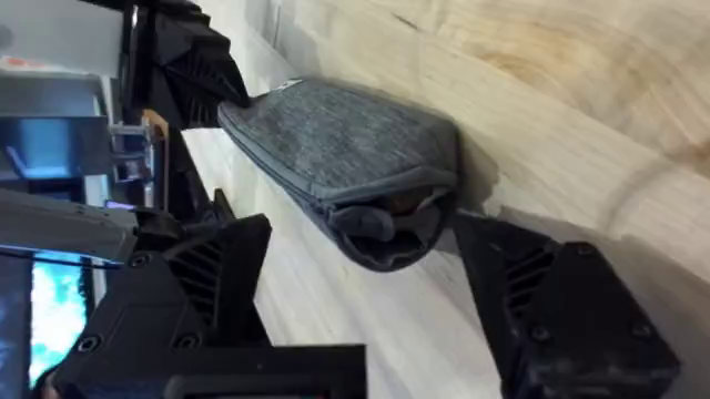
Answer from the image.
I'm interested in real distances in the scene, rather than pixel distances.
> How far would I have to move to get from pixel 21,367 to pixel 570,140 in a straight line?
314 centimetres
> What's the spatial distance between pixel 506,163 and the bag located at 345,145?
9 centimetres
> Pixel 354,337: how much farther than the bag located at 345,145?
13 centimetres
> Does pixel 570,140 appear closer to the camera than pixel 103,218 in this picture? (Y/N)
Y
> What's nearer the camera in this picture, pixel 21,367 or pixel 506,163?
Pixel 506,163
